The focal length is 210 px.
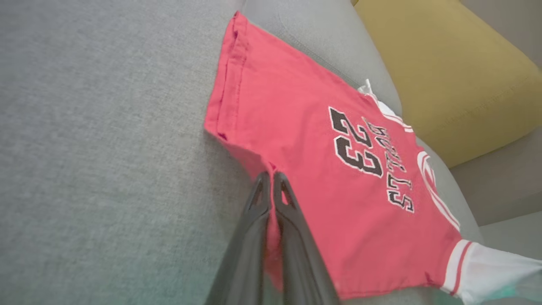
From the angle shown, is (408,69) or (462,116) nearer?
(462,116)

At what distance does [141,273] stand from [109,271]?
1.5 centimetres

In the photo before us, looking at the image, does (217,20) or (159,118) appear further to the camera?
(217,20)

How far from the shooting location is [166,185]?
0.417 feet

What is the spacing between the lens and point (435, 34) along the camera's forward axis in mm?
745

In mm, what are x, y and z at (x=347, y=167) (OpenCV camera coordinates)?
(86, 6, 232)

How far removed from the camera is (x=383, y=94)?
0.629m

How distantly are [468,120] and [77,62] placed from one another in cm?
87.3

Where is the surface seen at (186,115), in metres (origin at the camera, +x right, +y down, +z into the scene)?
(-0.063, -0.035, 0.155)

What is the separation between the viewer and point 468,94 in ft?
1.961

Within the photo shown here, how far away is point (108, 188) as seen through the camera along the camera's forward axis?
11.1 cm

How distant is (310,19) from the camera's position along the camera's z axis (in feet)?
1.759

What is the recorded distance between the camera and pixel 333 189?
7.96 inches

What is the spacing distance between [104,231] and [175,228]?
0.035 meters

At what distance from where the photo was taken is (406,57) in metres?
0.818

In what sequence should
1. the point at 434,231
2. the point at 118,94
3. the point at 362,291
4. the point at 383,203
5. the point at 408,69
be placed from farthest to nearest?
the point at 408,69 > the point at 434,231 > the point at 383,203 > the point at 362,291 > the point at 118,94

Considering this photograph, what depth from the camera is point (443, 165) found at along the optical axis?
1.766 ft

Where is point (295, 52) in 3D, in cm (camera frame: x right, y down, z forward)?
(3.7, -16.4, 30.9)

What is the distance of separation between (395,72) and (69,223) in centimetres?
103.8

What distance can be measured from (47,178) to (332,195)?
0.199 metres

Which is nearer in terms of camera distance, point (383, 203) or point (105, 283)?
point (105, 283)

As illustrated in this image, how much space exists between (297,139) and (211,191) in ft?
0.338

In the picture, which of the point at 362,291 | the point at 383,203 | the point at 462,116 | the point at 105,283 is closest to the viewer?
the point at 105,283
